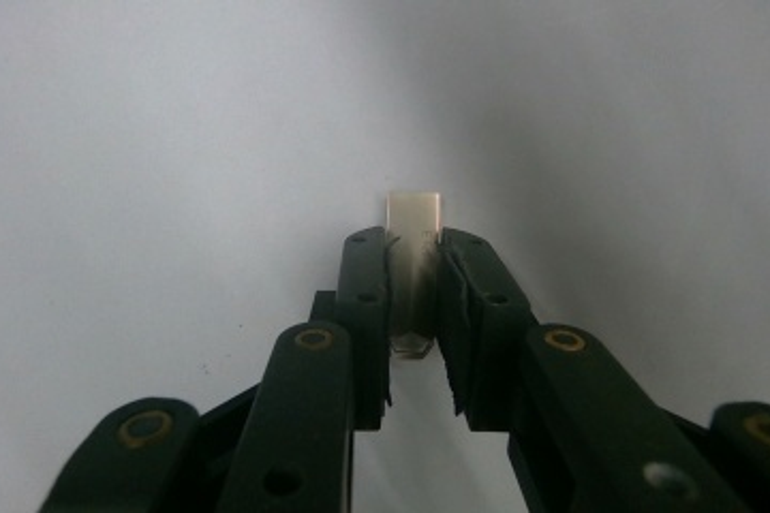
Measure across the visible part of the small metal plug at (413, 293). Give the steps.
True size ~ 3.6 cm
Edges: (413, 193), (413, 358)
Size in pixels = 358 - 193 = 165 px
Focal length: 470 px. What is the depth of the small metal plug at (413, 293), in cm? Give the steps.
Depth = focal length * true size / size in pixels = 470 * 3.6 / 165 = 10.3 cm
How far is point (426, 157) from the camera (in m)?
0.113
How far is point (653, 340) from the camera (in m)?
0.111
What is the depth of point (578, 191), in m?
0.113
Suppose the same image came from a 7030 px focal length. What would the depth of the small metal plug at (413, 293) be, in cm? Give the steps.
Depth = focal length * true size / size in pixels = 7030 * 3.6 / 165 = 153.4 cm
